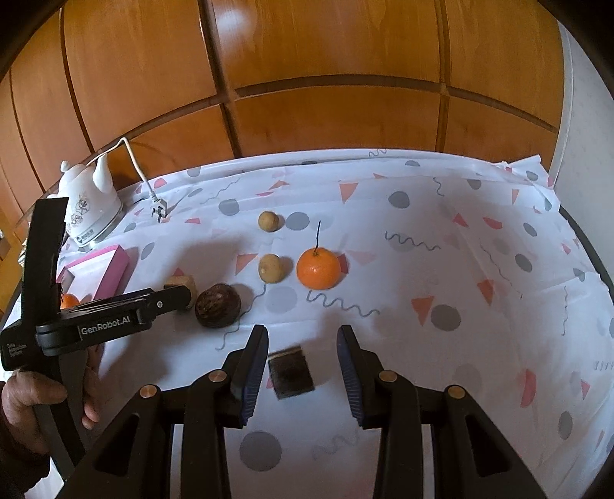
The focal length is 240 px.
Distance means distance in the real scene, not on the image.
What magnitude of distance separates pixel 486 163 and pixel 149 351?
629 mm

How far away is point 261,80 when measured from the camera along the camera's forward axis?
297 millimetres

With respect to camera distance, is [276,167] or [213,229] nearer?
[213,229]

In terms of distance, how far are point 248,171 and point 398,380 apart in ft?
1.38

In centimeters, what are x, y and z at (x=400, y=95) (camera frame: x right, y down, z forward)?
(16.7, -29.4, 29.9)

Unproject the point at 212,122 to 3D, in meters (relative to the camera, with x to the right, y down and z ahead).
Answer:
(-0.164, -0.266, 0.351)

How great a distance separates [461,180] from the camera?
0.28 meters

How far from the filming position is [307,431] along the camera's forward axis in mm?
138

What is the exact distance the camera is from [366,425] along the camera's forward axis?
2.53 inches

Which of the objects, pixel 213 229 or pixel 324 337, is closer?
pixel 324 337

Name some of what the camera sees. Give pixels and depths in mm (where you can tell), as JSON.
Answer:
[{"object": "white electric kettle", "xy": [86, 207]}, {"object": "mandarin", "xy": [319, 268], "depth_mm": 208}, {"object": "dark brown round fruit", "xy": [218, 305], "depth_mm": 196}]

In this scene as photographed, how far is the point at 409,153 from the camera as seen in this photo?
0.37m

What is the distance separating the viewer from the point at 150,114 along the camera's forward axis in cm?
31.9

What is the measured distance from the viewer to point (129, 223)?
371mm

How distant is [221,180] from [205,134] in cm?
10.3

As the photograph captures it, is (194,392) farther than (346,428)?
No

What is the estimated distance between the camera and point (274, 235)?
0.28 metres
